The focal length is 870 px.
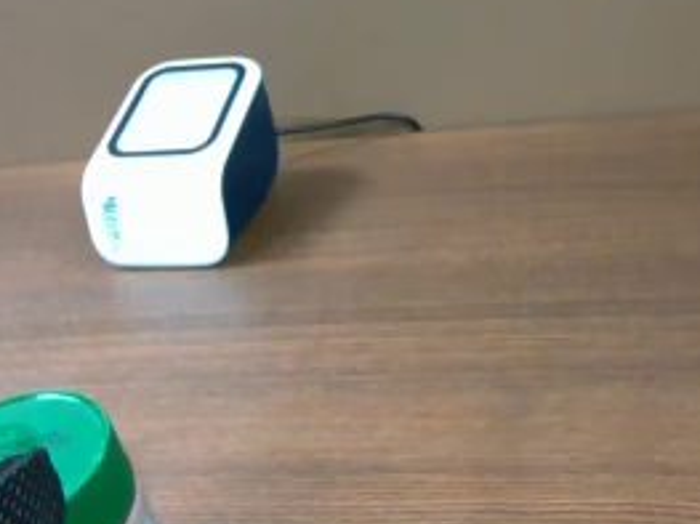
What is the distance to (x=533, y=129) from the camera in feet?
1.927

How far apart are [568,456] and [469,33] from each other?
1.108 feet

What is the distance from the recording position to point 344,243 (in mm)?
508

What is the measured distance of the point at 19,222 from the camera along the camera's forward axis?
0.624 metres

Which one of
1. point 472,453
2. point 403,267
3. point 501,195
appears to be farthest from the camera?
point 501,195

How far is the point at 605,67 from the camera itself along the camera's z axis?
0.570 metres

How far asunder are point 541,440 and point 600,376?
0.044m

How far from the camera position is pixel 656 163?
20.19 inches

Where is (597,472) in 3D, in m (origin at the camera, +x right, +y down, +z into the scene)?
(0.094, 0.079, 0.323)

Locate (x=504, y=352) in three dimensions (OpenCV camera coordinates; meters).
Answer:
(0.072, 0.041, 0.395)

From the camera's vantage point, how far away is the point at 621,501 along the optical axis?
1.014 ft

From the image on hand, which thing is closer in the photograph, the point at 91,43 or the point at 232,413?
the point at 232,413

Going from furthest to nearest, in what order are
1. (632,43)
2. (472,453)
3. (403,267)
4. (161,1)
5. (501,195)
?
1. (161,1)
2. (632,43)
3. (501,195)
4. (403,267)
5. (472,453)

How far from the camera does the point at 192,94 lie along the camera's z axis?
54.0 cm

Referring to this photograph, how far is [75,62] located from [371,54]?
8.68 inches

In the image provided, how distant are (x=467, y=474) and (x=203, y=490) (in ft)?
0.347

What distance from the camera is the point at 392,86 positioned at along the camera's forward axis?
2.012ft

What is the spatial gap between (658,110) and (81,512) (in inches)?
18.36

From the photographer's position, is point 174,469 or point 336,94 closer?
point 174,469

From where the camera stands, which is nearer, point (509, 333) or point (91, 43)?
point (509, 333)

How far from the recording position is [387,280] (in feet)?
1.527

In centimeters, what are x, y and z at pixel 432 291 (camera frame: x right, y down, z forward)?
(4.4, 1.5, 44.7)

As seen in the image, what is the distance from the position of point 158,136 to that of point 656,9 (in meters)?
0.327
